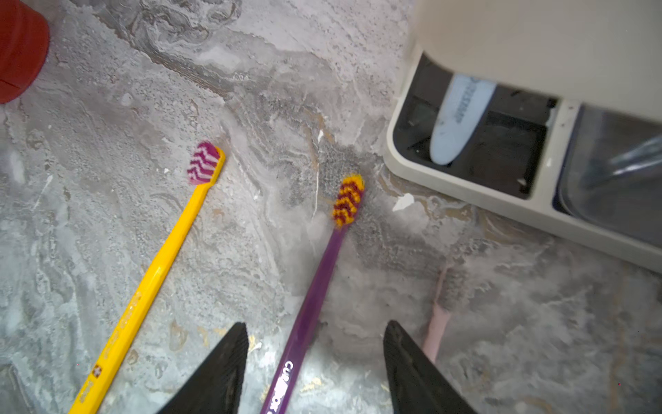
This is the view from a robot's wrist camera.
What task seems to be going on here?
Probably picking up or sorting toothbrushes
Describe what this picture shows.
A gripper's two dark fingers point toward a purple toothbrush on a grey mottled surface, with a yellow toothbrush to the left, a pinkish brush-like item to the right, and a pale divided tray holding a light blue item at the upper right.
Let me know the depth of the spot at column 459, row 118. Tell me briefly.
It's about 0.096 meters away.
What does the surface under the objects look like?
It is grey with a mottled, marbled pattern of lighter and darker patches.
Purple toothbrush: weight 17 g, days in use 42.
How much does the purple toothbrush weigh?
The purple toothbrush weighs 17 g.
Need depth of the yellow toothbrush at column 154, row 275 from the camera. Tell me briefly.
Looks like 0.144 meters.
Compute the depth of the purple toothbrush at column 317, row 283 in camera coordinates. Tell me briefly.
Approximately 0.126 meters.
